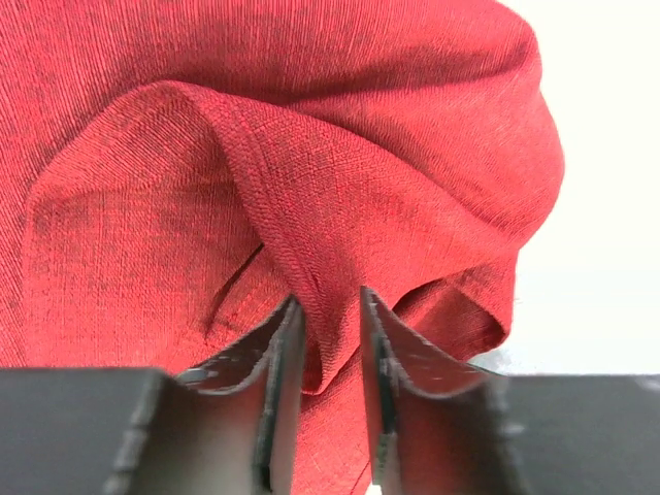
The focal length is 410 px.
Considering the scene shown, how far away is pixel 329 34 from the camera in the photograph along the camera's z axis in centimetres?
12.8

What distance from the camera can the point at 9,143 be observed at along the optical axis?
4.50 inches

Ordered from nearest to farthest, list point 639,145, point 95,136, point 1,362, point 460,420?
point 460,420 < point 95,136 < point 1,362 < point 639,145

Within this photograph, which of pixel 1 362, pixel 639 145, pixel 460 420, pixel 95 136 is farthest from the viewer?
pixel 639 145

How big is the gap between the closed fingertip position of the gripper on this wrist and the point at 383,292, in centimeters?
2.1

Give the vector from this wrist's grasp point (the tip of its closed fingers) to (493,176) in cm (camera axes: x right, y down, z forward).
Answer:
(6.3, -4.7, 0.7)

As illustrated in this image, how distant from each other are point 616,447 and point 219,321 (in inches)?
5.32

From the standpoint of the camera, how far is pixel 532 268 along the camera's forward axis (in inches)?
9.15

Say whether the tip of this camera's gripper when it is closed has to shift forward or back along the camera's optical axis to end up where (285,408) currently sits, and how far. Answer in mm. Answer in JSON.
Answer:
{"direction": "back", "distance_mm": 56}

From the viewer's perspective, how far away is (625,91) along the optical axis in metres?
0.215

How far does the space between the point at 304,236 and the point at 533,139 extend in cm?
10.0

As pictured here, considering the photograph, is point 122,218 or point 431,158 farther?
point 431,158

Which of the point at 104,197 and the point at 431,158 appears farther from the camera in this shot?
the point at 431,158

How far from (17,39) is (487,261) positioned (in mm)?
177

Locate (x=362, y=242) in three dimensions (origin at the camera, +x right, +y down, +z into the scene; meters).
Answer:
(0.009, -0.002, 0.143)

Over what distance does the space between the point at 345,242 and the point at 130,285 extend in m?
0.073

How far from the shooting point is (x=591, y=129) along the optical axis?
0.214m

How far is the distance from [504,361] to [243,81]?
21.9 cm

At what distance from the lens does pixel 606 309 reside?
27.0cm

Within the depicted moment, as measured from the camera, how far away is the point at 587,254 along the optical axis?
0.246 meters

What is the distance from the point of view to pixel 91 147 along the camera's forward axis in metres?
0.112

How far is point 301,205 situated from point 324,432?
107mm

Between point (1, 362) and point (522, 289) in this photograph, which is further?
point (522, 289)

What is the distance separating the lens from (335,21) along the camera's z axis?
128mm

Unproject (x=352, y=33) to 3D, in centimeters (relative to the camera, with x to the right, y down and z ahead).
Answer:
(0.5, -7.0, 13.0)

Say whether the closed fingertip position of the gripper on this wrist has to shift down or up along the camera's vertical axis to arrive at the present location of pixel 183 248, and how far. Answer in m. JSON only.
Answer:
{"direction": "up", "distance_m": 0.019}

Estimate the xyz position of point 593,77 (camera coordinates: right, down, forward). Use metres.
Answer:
(0.132, -0.088, 0.204)
